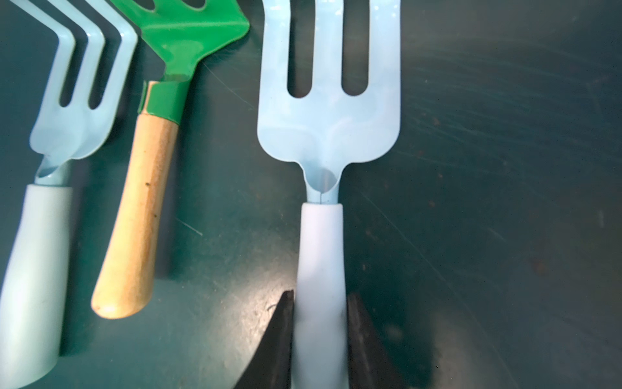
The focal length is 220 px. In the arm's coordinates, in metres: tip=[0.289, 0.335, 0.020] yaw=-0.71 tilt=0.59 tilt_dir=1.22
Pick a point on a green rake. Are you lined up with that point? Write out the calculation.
Green rake: at (188, 43)
Where the gripper would land: (310, 313)
Error right in the image ≈ -0.073 m
Error up in the image ≈ 0.130 m
Image right, in the arm's axes = (cos(yaw), sin(yaw)) = (cos(-0.71), sin(-0.71)) = (0.758, -0.652)
Image up, in the arm's axes = (-sin(yaw), cos(yaw)) = (0.652, 0.758)
Move = error right × image right + error up × image up = -0.073 × (0.758, -0.652) + 0.130 × (0.652, 0.758) = (0.029, 0.146) m
New position = tip + move = (0.289, 0.335) + (0.029, 0.146) = (0.318, 0.481) m
Length of the move = √(0.029² + 0.146²) = 0.149 m
Lined up (within 0.02 m)? 0.149 ≥ 0.02, so no
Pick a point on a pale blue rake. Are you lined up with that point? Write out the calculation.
Pale blue rake: at (327, 128)
Where the gripper would land: (310, 313)
Error right in the image ≈ 0.007 m
Error up in the image ≈ 0.079 m
Image right, in the arm's axes = (cos(yaw), sin(yaw)) = (cos(-0.71), sin(-0.71)) = (0.758, -0.652)
Image up, in the arm's axes = (-sin(yaw), cos(yaw)) = (0.652, 0.758)
Move = error right × image right + error up × image up = 0.007 × (0.758, -0.652) + 0.079 × (0.652, 0.758) = (0.057, 0.055) m
New position = tip + move = (0.289, 0.335) + (0.057, 0.055) = (0.346, 0.390) m
Length of the move = √(0.057² + 0.055²) = 0.079 m
Lined up (within 0.02 m)? 0.079 ≥ 0.02, so no
